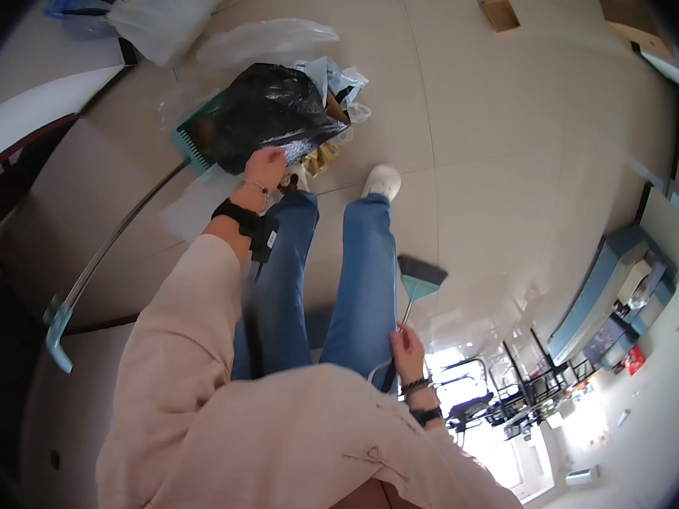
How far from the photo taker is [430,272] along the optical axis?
3.847 feet

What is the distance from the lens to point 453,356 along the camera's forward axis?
2159 millimetres

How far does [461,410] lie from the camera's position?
1590 millimetres

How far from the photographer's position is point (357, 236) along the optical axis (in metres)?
0.658

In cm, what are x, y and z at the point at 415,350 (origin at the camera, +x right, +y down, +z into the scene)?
(13.7, 17.1, 43.1)

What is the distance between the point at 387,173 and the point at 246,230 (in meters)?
0.623

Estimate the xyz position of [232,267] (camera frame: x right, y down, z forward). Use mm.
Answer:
(-120, 14, 273)

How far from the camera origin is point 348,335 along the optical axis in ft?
1.646

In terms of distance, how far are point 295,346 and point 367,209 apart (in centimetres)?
43.6

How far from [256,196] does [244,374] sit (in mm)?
279

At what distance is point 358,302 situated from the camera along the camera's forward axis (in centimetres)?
52.9

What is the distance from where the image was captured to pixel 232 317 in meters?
0.249

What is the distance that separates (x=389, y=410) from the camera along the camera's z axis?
232mm

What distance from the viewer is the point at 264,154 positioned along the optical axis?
1.198ft

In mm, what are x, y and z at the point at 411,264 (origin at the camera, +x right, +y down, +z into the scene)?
(319, 41, 1124)

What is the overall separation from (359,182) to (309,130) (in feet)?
1.109
